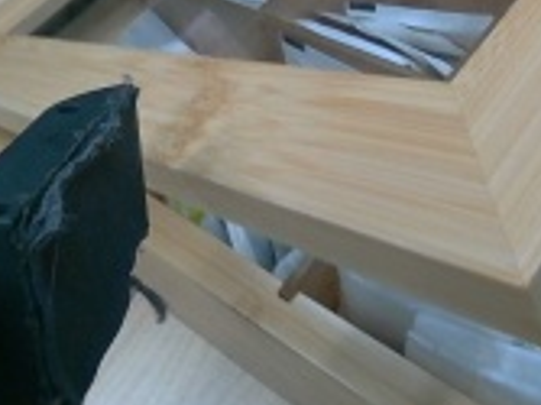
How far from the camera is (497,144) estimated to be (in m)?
0.075

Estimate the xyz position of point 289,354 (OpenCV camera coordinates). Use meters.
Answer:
(0.005, 0.035, 0.164)

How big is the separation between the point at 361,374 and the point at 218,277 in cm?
4.3

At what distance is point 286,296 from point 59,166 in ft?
0.310

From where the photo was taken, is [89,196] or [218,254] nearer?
[89,196]

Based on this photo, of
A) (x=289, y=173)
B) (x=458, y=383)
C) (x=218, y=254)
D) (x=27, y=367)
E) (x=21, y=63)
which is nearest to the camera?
(x=27, y=367)

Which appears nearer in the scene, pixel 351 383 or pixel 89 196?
pixel 89 196

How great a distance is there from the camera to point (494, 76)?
3.23 inches

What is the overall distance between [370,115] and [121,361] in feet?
0.612

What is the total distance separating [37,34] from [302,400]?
152mm

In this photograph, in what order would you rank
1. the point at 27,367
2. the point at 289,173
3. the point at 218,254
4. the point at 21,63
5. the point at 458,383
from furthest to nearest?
the point at 21,63
the point at 218,254
the point at 458,383
the point at 289,173
the point at 27,367

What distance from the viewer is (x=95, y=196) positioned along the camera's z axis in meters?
0.078

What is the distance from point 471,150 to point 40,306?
47 millimetres

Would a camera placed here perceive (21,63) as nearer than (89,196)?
No

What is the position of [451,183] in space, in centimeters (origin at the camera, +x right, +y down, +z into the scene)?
(2.0, -0.2, 7.4)

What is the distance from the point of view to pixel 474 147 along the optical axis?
7.6cm

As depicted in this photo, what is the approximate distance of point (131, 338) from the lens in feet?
0.840

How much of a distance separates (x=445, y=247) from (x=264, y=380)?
16.3 centimetres

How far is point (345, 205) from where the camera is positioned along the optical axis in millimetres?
81

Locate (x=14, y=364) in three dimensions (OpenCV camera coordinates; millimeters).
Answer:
(-24, 15, 68)

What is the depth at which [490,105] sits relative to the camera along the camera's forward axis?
0.079 m

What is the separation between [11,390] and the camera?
69mm

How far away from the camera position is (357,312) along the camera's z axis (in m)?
0.162
